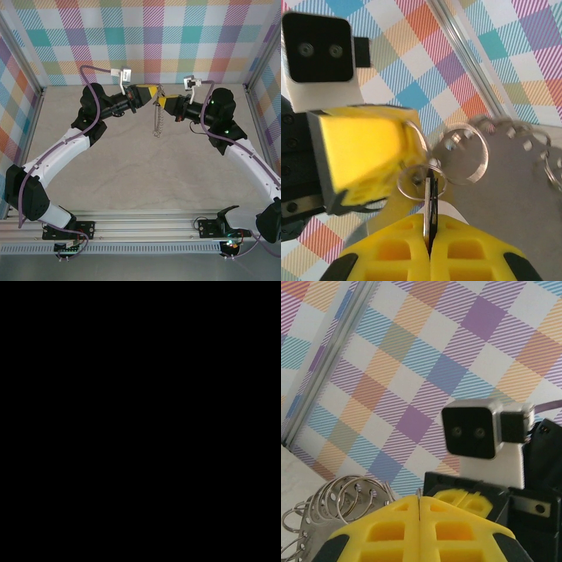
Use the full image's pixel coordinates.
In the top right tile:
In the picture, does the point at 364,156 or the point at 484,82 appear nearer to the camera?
the point at 364,156

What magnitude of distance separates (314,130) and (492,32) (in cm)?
66.8

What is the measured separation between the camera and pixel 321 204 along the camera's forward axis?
5.88 inches

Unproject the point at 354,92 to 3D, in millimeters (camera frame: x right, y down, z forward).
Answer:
(-48, -34, 166)

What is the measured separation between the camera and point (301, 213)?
0.144 metres

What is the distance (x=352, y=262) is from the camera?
61 mm

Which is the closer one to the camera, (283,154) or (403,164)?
(403,164)

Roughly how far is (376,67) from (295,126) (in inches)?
24.18

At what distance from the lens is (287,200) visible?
0.453 feet

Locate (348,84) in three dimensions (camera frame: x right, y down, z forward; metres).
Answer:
(-0.051, -0.040, 0.162)

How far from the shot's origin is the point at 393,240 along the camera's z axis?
0.072 m

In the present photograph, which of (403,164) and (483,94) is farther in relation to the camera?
(483,94)

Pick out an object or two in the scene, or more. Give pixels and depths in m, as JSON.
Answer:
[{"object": "dark key", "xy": [432, 199], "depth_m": 0.078}]

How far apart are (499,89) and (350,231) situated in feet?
2.311

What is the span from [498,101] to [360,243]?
865mm

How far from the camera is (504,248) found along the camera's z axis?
0.213 ft

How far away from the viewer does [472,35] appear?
0.728 metres

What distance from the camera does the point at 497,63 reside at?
726 mm
